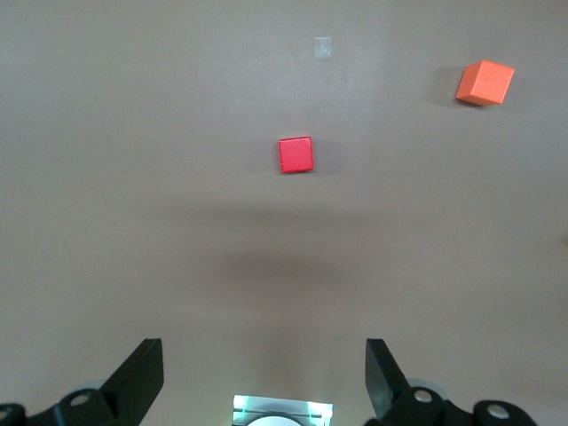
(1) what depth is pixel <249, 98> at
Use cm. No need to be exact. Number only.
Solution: 54
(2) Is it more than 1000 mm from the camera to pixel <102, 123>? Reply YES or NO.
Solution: NO
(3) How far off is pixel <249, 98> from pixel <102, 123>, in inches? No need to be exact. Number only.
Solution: 10
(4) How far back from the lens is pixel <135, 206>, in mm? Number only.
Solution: 582
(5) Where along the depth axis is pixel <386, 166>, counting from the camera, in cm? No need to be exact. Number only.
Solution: 56
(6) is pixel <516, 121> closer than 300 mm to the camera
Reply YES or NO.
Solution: NO
